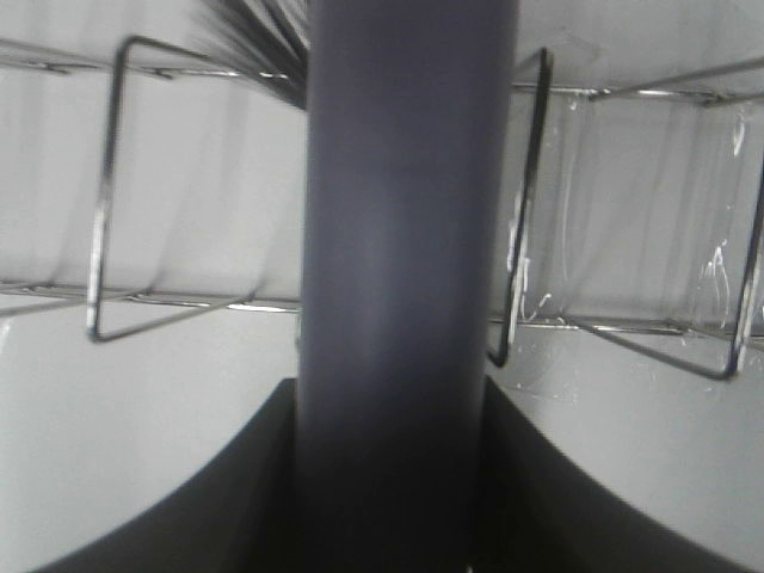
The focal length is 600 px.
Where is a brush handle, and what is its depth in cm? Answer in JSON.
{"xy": [410, 82], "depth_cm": 8.6}
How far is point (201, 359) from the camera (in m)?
0.215
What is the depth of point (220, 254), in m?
0.212
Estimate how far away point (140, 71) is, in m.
0.207
